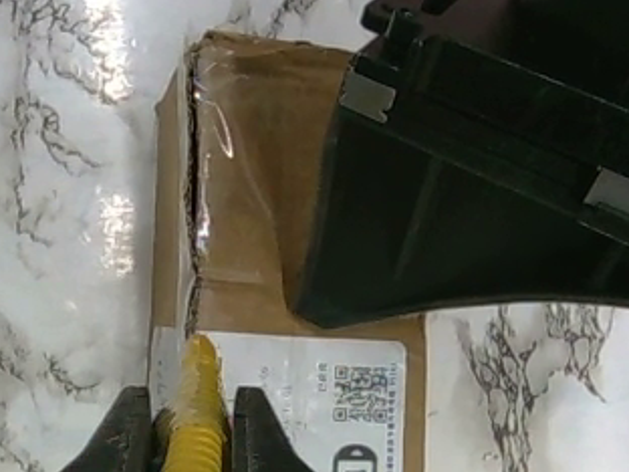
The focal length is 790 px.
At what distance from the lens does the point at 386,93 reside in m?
0.139

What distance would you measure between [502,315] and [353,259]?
14.6cm

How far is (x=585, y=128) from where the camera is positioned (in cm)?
13.3

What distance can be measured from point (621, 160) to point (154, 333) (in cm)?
17.3

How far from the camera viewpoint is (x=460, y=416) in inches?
12.42

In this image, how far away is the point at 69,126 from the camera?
276 mm

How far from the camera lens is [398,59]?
139 mm

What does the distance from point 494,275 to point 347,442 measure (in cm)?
7.2

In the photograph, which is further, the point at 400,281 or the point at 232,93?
the point at 232,93

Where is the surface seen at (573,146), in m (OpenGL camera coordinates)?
(0.042, 0.014, -0.136)

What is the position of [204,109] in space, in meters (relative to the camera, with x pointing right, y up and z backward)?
(-0.030, 0.034, -0.219)

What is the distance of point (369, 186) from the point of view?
0.178 meters

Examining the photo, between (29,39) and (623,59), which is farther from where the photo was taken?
(29,39)

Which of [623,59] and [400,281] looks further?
[400,281]

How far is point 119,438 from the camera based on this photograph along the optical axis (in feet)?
0.364

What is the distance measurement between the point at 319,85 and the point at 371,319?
7.0 cm

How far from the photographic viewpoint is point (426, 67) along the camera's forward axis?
137mm

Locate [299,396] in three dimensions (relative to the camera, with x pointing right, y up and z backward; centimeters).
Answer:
(-0.4, -4.5, -22.2)

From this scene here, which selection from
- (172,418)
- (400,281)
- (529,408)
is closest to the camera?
(172,418)

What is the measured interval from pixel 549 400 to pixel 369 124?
0.716 ft

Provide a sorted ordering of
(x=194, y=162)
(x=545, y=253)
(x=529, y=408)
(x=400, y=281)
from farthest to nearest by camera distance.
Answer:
(x=529, y=408)
(x=194, y=162)
(x=400, y=281)
(x=545, y=253)

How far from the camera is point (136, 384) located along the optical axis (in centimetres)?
27.5
